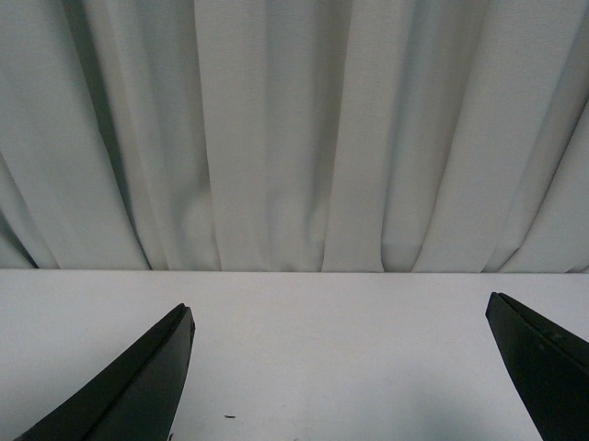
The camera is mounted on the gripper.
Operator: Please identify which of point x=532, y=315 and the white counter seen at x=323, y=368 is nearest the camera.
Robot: point x=532, y=315
